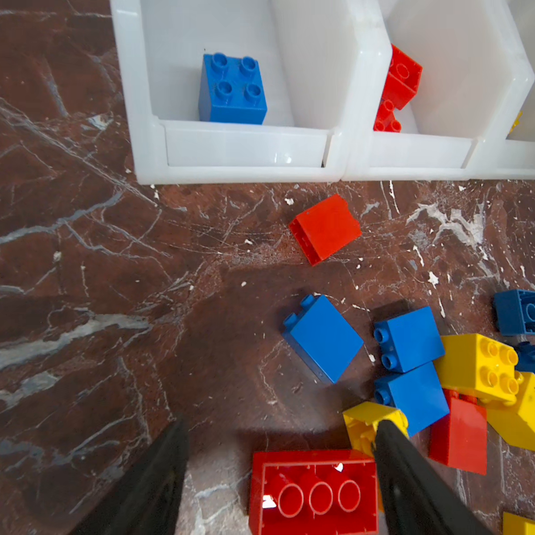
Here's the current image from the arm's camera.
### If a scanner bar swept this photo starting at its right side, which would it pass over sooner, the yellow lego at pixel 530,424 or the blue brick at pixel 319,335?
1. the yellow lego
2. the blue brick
1. the yellow lego

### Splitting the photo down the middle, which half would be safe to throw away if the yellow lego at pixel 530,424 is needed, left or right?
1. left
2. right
1. left

